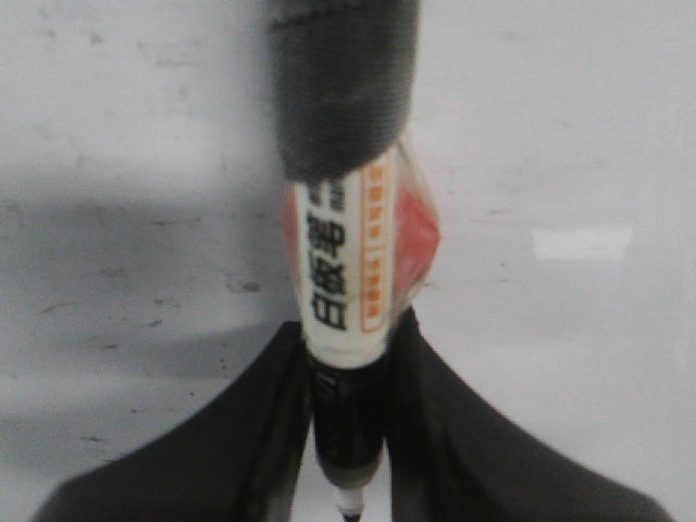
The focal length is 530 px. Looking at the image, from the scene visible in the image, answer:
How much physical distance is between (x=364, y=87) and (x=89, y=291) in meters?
0.087

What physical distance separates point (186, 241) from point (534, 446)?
0.263ft

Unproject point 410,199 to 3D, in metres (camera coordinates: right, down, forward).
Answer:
(0.011, -0.007, 0.099)

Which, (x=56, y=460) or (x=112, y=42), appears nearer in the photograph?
(x=112, y=42)

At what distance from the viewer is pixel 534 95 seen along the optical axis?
95mm

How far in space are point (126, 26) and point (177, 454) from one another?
2.71 inches

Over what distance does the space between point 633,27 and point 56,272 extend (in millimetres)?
127

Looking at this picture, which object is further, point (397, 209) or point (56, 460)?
point (56, 460)

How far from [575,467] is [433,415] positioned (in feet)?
0.065

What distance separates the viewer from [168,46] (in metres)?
0.092

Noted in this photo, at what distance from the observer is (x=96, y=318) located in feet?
0.436

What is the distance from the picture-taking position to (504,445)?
7.2 centimetres

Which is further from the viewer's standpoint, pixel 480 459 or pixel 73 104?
pixel 73 104

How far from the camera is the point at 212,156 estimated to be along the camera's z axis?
0.104 meters

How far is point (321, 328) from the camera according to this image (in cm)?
9.7

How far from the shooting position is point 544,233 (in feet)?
0.368

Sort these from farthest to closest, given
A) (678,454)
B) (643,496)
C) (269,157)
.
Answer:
(678,454)
(269,157)
(643,496)

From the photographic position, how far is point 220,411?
0.261 feet

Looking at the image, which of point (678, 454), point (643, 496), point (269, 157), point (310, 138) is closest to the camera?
point (643, 496)

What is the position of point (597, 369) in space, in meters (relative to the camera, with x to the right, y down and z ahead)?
(0.063, 0.034, 0.136)

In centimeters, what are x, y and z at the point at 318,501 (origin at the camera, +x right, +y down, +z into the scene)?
(-1.1, 9.4, 19.1)

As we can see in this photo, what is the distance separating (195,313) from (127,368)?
0.099ft

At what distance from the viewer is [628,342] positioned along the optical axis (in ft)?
0.427
